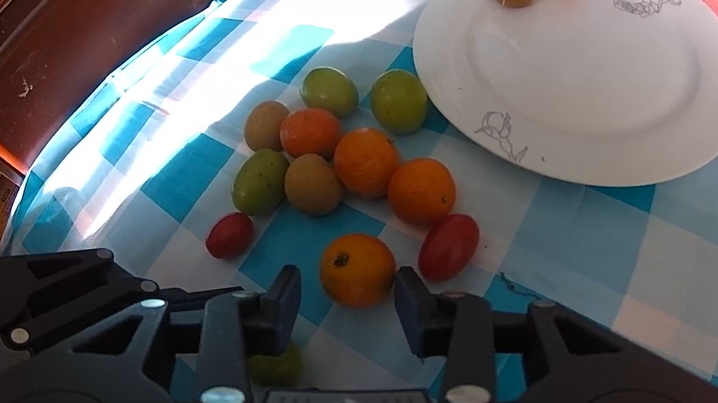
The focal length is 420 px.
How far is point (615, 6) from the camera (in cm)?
21.1
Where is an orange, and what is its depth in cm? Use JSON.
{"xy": [357, 265], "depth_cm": 15.8}
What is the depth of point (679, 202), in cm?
14.8
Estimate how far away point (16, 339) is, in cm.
10.4
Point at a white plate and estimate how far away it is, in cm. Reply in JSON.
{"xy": [619, 80], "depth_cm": 18.4}
